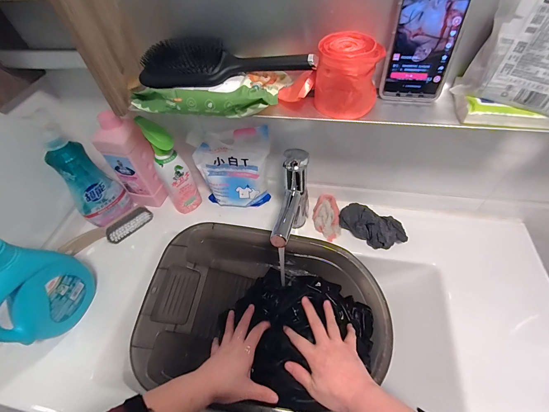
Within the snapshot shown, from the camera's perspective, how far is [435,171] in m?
0.595

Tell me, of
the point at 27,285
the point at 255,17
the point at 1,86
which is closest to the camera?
the point at 255,17

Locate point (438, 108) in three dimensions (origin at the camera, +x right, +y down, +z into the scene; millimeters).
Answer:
(231, -137, 393)

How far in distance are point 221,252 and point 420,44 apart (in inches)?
22.04

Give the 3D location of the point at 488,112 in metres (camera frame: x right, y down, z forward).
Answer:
(0.262, -0.115, 0.344)

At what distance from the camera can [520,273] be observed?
0.576 meters

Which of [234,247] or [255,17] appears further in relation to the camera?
[234,247]

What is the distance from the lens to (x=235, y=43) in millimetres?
418

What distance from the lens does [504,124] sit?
1.158ft

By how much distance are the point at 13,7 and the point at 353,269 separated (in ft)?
2.506

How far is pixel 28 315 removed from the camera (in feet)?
1.512

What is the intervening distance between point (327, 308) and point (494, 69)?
423 millimetres

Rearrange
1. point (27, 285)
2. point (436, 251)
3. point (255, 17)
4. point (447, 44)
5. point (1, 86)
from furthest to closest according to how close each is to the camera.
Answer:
1. point (436, 251)
2. point (1, 86)
3. point (27, 285)
4. point (255, 17)
5. point (447, 44)

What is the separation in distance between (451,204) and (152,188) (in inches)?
27.21

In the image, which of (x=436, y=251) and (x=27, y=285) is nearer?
(x=27, y=285)

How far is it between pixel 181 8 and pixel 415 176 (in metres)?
0.541

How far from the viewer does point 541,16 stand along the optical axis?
11.90 inches

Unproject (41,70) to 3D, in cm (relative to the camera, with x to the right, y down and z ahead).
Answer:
(-44.6, -25.8, 53.6)

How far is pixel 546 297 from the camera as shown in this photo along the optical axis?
0.529m

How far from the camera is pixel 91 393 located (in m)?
0.483

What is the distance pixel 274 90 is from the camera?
1.293 feet

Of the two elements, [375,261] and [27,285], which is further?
[375,261]

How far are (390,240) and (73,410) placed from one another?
64.3 centimetres
